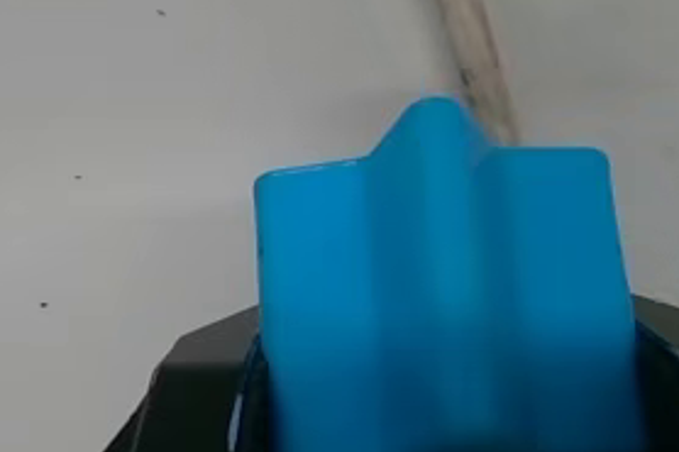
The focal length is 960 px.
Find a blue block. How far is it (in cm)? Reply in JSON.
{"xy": [448, 318], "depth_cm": 7.0}
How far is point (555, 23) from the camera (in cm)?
11.2
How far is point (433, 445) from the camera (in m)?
0.070
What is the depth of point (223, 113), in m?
0.110
